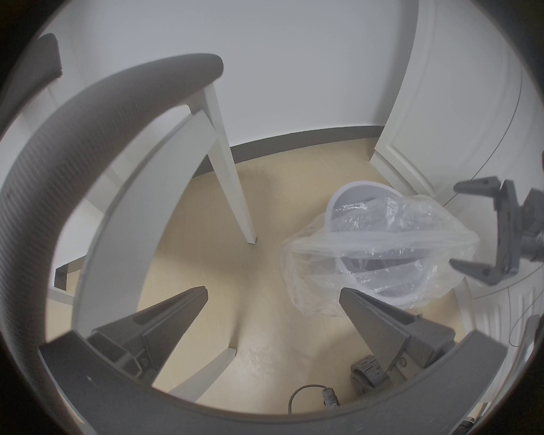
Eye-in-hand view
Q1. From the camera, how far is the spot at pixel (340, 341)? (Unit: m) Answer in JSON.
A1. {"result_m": 0.299}

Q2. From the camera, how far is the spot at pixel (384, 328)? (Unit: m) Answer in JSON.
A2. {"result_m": 0.045}

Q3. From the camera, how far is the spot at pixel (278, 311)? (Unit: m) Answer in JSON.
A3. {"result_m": 0.354}

